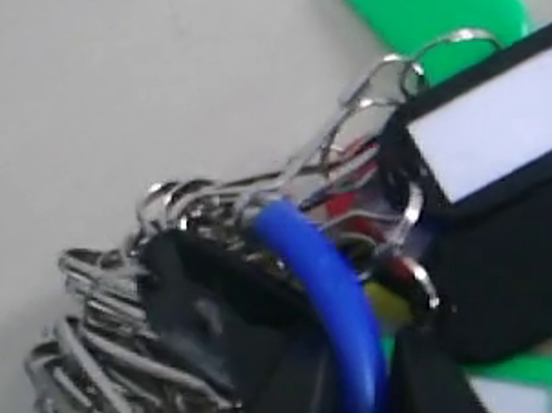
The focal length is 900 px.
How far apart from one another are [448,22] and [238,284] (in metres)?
0.06

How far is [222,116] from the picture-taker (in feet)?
0.57

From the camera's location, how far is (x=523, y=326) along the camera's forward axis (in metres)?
0.12

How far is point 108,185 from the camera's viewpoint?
0.19 metres

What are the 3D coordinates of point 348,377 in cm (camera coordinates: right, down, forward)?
(0.8, 2.0, 10.4)

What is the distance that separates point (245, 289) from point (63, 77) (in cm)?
8.7

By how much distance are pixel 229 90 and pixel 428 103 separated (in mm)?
50

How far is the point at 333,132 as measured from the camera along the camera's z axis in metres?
0.16

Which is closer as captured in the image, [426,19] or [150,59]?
[426,19]

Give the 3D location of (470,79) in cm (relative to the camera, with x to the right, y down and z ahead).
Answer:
(3.0, -2.0, 13.6)

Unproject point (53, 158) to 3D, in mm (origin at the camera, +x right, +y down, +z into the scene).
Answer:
(-47, -10, 196)

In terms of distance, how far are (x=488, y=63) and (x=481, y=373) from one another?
0.153 feet

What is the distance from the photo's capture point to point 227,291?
13.7cm

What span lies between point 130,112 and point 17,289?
0.04m

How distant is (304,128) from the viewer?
0.16 metres

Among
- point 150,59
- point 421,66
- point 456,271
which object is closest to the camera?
point 456,271

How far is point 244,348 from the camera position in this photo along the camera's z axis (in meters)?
0.13

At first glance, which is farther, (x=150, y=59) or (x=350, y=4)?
(x=150, y=59)

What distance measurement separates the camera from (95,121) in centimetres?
19.2

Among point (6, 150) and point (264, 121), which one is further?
point (6, 150)

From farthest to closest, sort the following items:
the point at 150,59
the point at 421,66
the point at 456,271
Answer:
the point at 150,59 → the point at 421,66 → the point at 456,271

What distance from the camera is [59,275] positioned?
188 mm

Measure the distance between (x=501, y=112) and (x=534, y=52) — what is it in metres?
0.01
